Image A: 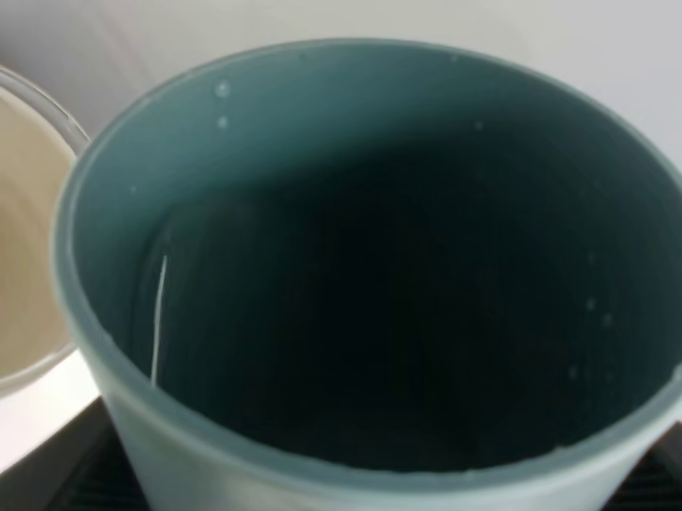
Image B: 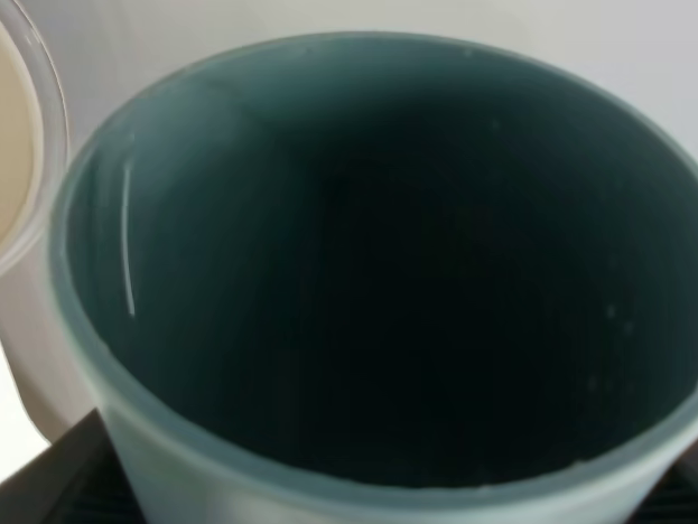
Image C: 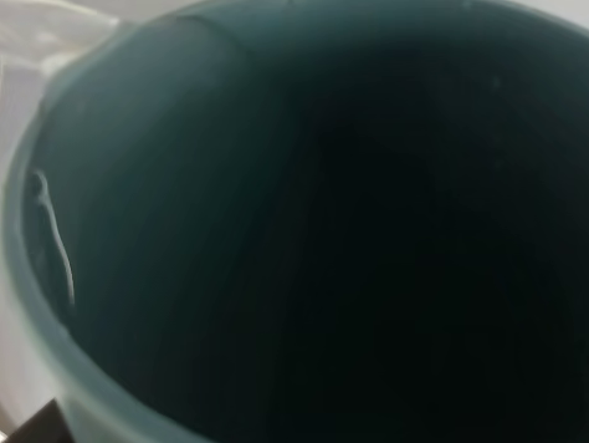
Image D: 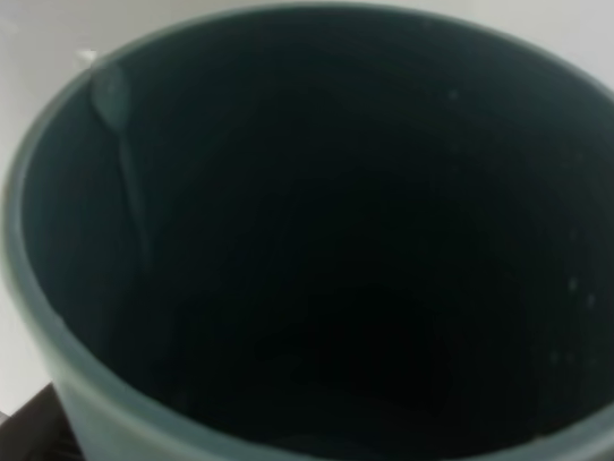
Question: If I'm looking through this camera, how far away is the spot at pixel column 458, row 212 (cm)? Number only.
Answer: 11.9

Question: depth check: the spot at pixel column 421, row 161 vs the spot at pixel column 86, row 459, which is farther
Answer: spot at pixel column 421, row 161

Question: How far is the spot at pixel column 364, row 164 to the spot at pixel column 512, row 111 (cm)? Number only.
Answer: 2.8

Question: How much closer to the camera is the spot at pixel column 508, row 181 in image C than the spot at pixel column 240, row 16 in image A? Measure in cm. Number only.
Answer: 21.4

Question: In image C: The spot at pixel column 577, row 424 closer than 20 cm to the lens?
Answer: Yes

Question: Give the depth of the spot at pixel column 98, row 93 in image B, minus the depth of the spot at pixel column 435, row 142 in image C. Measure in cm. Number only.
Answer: 19.2

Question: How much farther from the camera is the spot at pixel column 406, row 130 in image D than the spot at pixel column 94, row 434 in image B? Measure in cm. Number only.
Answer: 2.1

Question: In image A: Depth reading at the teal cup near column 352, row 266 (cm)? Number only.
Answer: 13.9

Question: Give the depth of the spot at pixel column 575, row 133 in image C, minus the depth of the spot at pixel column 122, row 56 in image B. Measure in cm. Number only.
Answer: -20.4

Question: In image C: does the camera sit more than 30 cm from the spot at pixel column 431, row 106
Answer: No

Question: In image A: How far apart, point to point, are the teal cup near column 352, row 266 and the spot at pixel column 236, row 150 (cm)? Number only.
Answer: 4.5

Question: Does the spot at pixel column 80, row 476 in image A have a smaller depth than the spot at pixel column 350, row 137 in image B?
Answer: Yes

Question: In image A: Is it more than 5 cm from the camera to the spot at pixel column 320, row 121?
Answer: Yes

